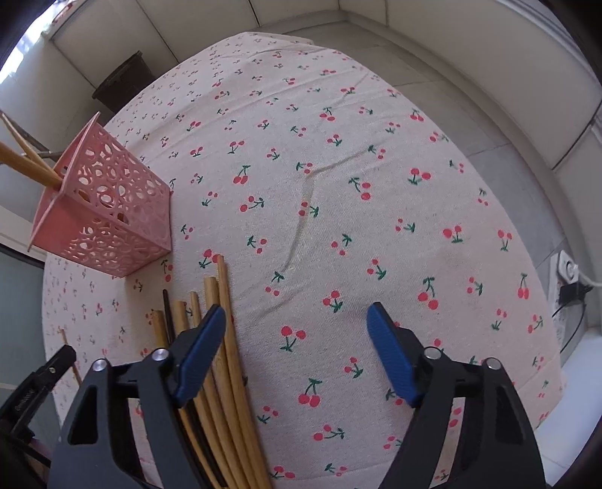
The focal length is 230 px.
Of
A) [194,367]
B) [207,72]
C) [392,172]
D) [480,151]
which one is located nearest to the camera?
[194,367]

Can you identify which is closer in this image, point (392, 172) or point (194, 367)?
point (194, 367)

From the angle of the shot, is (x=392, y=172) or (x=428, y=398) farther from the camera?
(x=392, y=172)

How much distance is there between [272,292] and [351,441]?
10.3 cm

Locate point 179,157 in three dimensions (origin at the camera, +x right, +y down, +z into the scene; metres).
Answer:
(-0.113, -0.088, 0.191)

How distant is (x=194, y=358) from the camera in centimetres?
7.5

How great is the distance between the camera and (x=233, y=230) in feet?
0.50

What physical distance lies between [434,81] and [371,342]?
77.8 centimetres

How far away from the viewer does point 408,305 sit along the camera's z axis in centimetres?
11.4

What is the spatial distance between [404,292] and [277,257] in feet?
0.25

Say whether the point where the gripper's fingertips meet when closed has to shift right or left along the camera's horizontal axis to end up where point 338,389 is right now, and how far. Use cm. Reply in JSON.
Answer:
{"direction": "right", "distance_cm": 2.2}

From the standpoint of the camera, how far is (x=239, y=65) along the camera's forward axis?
217mm

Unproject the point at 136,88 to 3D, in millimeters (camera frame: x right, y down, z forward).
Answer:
(-590, -587, 542)

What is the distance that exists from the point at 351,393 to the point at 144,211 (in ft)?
0.58

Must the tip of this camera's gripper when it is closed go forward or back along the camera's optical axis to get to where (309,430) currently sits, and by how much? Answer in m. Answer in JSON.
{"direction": "back", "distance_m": 0.026}

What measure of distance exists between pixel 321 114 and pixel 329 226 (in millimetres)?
101

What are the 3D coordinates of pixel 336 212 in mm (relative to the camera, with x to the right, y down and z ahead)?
(24, -22, 139)

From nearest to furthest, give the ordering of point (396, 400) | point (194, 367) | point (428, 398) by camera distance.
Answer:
point (428, 398)
point (194, 367)
point (396, 400)

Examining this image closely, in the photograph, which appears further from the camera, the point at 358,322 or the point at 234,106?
the point at 234,106

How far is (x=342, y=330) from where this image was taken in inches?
4.66

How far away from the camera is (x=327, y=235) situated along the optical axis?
0.446 ft

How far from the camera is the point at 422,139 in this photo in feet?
0.47

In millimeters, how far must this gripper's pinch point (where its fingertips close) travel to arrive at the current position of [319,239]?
44

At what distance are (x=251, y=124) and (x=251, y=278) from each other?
0.14 meters

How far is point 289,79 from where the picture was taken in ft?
0.64

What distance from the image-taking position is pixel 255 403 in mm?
115

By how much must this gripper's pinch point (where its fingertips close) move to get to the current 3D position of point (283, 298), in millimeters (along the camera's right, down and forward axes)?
(-9, -8, 2)
